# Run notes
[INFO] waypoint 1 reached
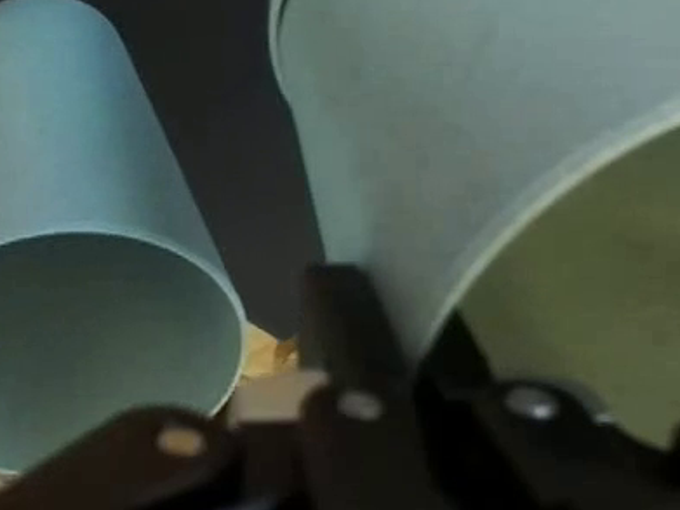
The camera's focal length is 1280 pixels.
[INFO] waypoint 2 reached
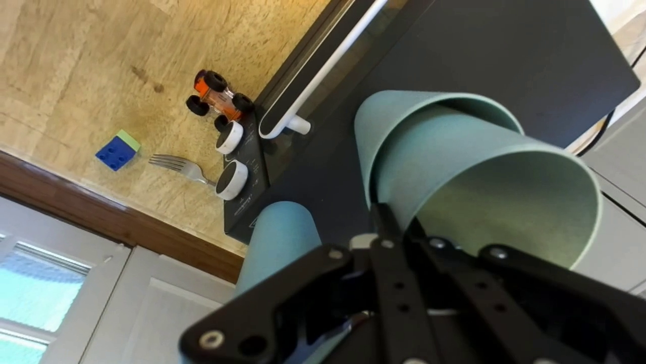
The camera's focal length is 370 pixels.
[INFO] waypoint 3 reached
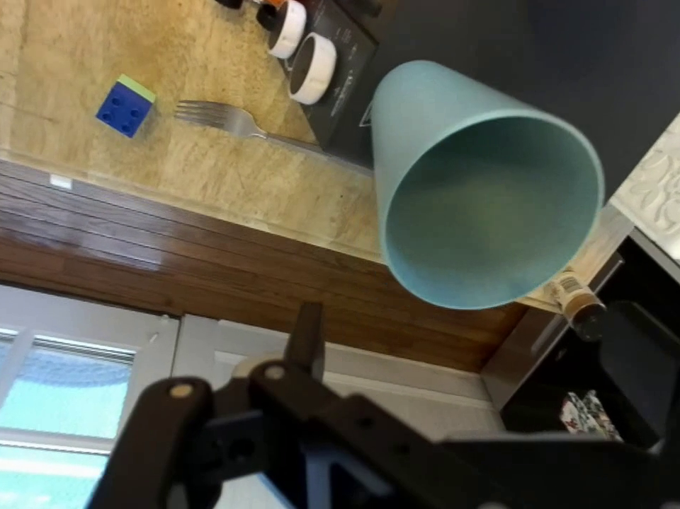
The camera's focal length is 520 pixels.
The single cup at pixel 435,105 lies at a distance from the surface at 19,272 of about 179 centimetres.
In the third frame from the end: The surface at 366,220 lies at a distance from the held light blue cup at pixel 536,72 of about 3 centimetres.
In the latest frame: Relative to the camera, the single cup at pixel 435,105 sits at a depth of 20 centimetres.
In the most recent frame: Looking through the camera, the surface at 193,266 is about 174 centimetres away.
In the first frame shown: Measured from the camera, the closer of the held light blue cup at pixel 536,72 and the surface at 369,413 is the surface at 369,413.
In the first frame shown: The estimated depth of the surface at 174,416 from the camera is 12 centimetres.
